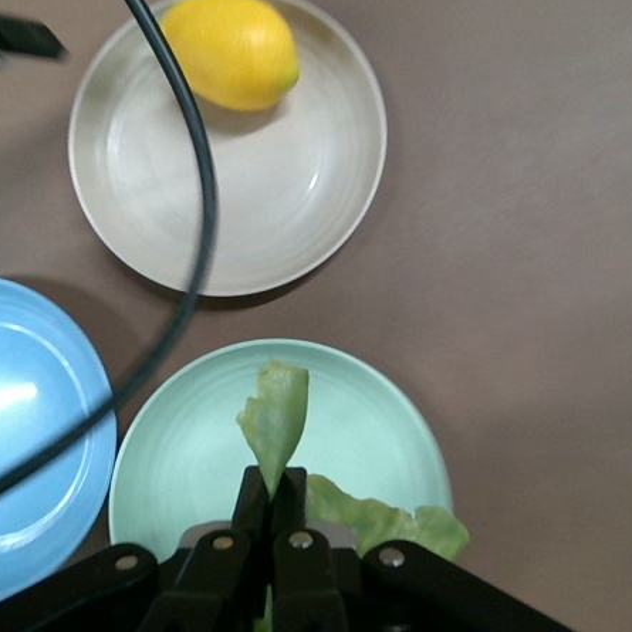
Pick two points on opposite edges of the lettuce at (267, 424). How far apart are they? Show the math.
Real size ~ 1.9 cm
Edge pixels: (239, 411), (298, 439)
Size in pixels = sqrt((298 - 239)**2 + (439 - 411)**2) = 65 px
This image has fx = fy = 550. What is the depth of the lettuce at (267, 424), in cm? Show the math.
Distance from the camera = focal length * real size / size in pixels = 550 * 1.9 / 65 = 16.1 cm
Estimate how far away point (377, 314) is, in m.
0.346
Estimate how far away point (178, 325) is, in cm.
34.2
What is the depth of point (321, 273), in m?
0.348
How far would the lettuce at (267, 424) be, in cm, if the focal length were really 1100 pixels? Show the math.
Distance from the camera = focal length * real size / size in pixels = 1100 * 1.9 / 65 = 32.2 cm
